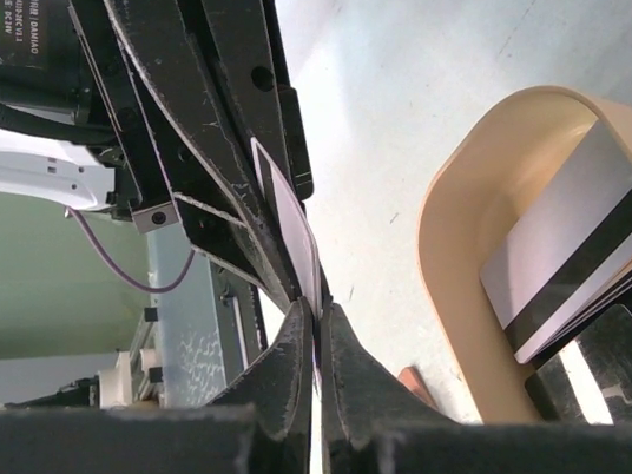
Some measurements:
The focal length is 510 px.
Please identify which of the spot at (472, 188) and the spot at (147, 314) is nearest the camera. The spot at (472, 188)
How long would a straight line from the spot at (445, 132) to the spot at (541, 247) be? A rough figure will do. 101 mm
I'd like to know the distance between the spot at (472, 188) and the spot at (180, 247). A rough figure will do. 679 mm
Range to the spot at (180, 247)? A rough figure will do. 837 mm
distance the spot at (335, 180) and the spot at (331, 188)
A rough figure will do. 7 mm
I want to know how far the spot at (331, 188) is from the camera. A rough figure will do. 391 mm
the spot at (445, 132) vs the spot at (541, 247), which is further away The spot at (445, 132)
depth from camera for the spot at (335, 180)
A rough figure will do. 386 mm
